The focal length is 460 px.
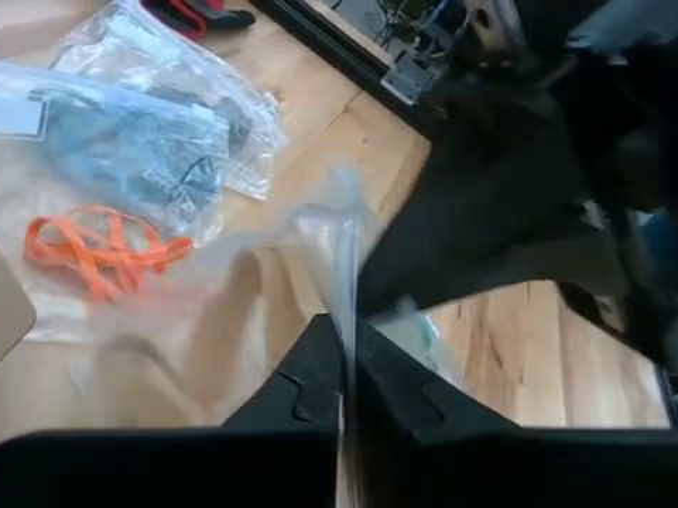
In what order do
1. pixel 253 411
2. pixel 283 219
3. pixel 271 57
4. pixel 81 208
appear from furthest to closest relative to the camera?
pixel 271 57 → pixel 283 219 → pixel 81 208 → pixel 253 411

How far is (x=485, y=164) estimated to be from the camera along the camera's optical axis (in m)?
0.140

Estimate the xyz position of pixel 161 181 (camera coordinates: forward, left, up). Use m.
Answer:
(0.273, 0.109, 0.045)

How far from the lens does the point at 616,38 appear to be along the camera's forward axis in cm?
13.0

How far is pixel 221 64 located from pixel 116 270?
0.815ft

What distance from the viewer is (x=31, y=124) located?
242 mm

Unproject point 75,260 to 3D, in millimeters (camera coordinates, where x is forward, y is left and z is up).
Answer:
(238, 144, -3)

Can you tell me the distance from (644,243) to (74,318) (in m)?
0.245

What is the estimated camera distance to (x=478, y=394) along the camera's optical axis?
35.9cm

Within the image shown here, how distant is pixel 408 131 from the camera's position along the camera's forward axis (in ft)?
2.032

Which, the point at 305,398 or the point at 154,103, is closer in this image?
the point at 305,398

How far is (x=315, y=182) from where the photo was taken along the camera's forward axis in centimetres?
41.9

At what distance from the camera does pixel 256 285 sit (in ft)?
0.976

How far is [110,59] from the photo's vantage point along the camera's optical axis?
0.983 feet

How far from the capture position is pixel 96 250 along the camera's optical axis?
244mm

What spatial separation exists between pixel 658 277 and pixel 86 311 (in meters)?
0.248

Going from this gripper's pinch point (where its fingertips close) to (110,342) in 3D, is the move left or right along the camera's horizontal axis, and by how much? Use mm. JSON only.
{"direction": "left", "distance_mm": 118}

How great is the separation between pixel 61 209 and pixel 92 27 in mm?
147

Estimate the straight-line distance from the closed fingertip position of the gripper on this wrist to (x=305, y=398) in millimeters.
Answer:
45

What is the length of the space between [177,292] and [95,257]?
5.0 cm

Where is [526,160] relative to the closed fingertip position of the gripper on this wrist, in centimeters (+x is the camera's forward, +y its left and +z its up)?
(2.4, -5.2, 4.7)

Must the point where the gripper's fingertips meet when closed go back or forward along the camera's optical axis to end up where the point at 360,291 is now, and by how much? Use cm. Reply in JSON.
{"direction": "forward", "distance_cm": 3.8}

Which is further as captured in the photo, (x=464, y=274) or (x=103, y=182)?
(x=103, y=182)

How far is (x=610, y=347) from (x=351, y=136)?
0.376 metres

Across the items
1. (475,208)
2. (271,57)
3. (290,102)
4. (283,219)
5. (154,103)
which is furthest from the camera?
(271,57)

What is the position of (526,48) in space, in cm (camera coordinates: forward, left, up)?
(13.6, -5.3, 5.9)

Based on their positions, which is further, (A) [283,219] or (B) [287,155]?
(B) [287,155]
